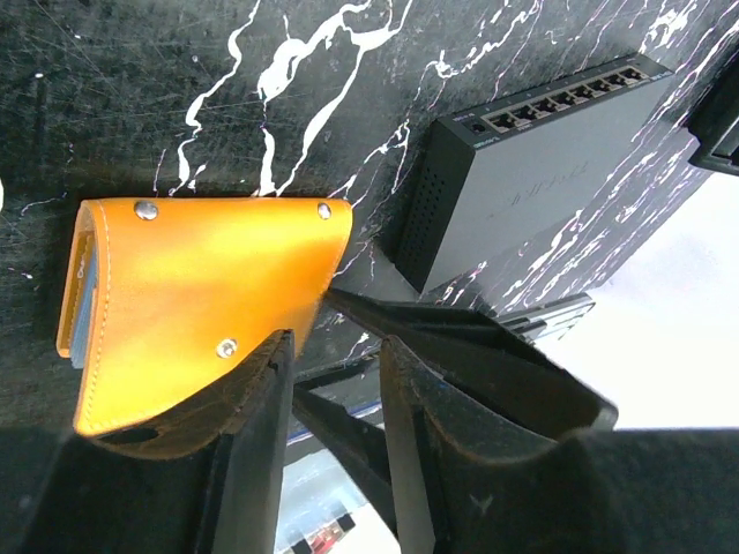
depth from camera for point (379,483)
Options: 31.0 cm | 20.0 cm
20.0 cm
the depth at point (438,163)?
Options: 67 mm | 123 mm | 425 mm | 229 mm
229 mm
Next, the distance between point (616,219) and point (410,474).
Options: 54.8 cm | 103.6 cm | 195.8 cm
54.8 cm
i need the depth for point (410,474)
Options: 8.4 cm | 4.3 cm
8.4 cm
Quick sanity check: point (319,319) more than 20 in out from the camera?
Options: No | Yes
No
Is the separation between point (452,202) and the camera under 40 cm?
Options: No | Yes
Yes
